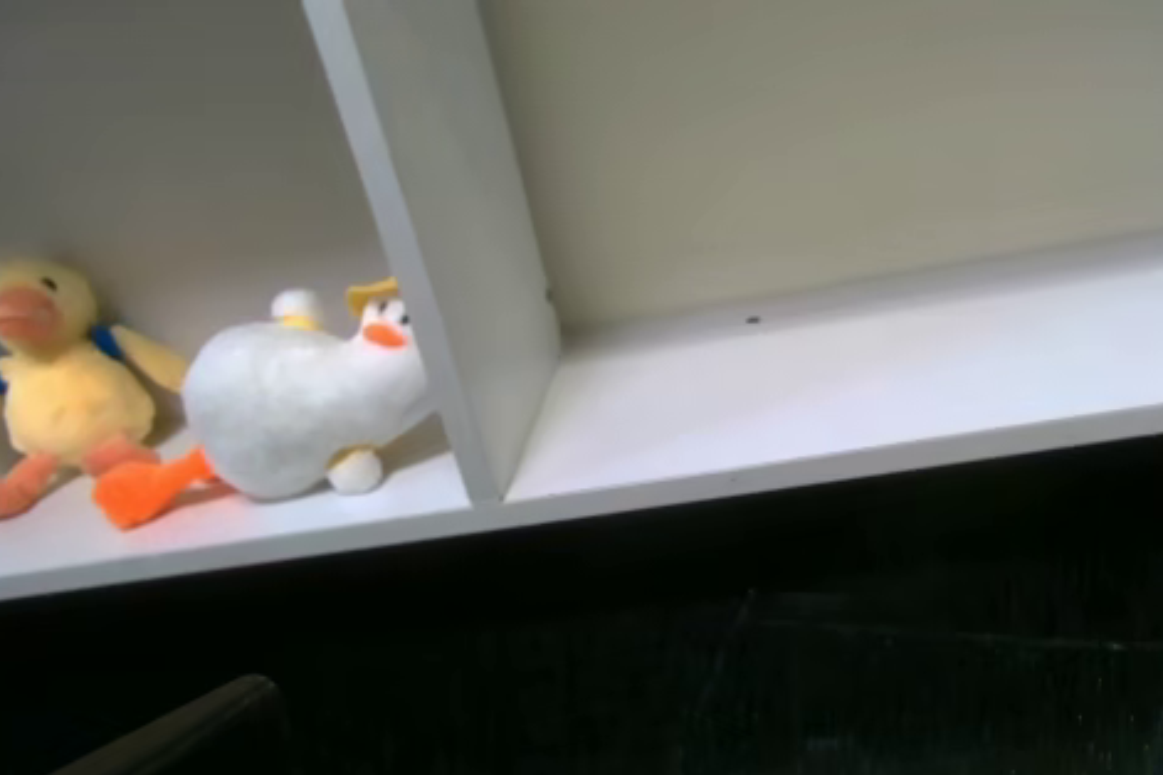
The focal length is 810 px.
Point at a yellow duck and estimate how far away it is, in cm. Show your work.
Position in the image: (72, 396)
Edge pixels: (37, 499), (88, 288)
Apparent size = √((88 - 37)² + (499 - 288)²) = 217 px
Physical size ≈ 11.4 cm
Distance = focal length · physical size / apparent size = 810 · 11.4 / 217 = 42.6 cm
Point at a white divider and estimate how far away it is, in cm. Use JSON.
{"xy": [408, 60], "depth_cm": 28.8}
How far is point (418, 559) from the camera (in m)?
0.469
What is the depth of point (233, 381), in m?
0.329
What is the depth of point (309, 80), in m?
0.403
